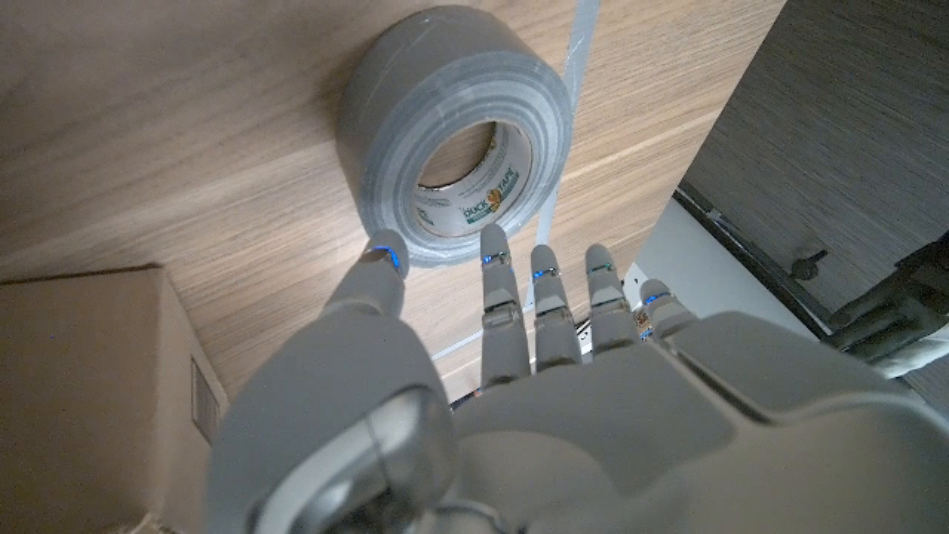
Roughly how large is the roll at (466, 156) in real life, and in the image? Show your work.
True size ≈ 13.5 cm
Opposite edges: (362, 60), (530, 215)
Size in the image = √((530 - 362)² + (215 - 60)²) = 229 px
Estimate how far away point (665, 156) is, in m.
0.373
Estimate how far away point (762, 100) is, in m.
1.295
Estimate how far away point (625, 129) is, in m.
0.305
